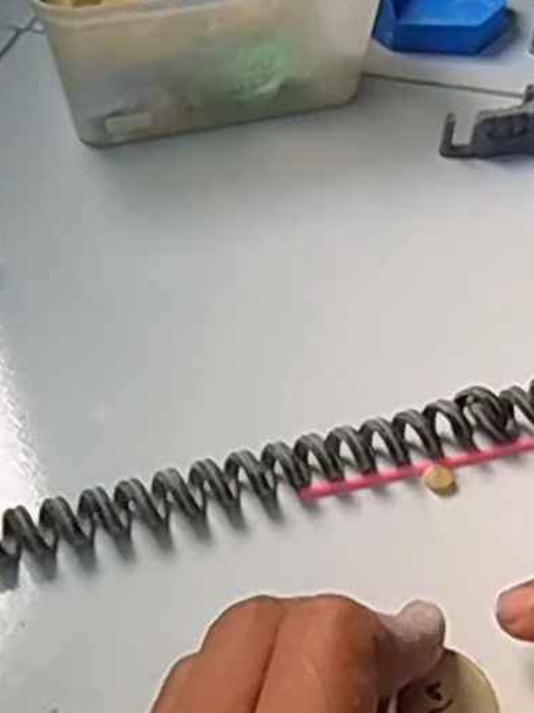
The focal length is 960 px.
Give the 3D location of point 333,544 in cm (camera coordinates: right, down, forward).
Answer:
(2.0, 5.7, 29.6)

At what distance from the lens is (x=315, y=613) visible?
210mm

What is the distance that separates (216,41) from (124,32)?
42 mm

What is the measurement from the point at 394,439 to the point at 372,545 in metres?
0.04

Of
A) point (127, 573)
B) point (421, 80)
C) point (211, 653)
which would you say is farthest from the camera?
point (421, 80)

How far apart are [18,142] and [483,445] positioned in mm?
249

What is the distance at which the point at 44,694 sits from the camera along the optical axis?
10.38 inches

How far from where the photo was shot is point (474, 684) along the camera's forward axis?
246 mm

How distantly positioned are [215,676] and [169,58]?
0.28 m

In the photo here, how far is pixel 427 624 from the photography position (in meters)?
0.24

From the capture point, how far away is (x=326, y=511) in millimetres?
303

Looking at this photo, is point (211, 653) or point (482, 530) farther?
point (482, 530)

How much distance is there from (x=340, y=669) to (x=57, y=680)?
0.10 metres

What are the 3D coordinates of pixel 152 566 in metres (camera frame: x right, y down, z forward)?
(-0.034, 0.062, 0.291)

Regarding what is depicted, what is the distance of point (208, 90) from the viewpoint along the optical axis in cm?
41.9

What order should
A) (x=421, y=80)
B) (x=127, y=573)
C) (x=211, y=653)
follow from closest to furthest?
1. (x=211, y=653)
2. (x=127, y=573)
3. (x=421, y=80)

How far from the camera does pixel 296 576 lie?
0.29 meters

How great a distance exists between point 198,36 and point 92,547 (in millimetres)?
226

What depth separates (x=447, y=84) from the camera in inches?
18.36

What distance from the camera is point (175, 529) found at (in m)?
0.30

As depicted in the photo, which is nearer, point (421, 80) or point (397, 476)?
point (397, 476)

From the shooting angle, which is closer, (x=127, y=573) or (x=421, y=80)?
(x=127, y=573)

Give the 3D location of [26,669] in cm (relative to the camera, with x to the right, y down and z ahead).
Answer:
(-6.5, 8.5, 26.8)
